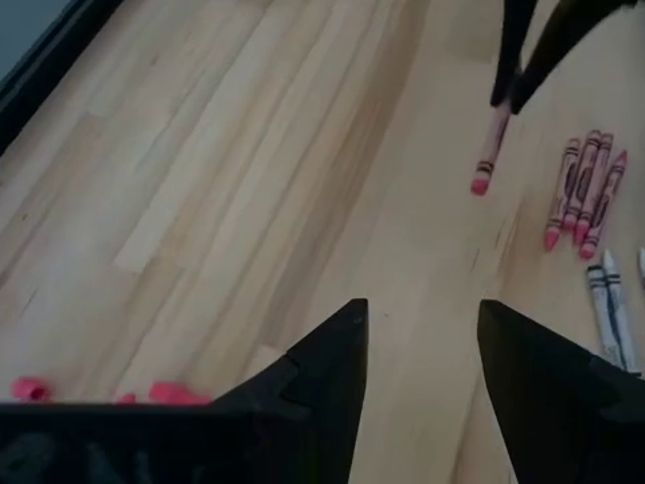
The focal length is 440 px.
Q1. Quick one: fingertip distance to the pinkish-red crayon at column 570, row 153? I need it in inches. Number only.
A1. 10.1

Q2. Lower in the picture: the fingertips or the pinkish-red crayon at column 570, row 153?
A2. the fingertips

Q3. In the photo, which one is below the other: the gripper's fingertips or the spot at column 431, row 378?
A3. the spot at column 431, row 378

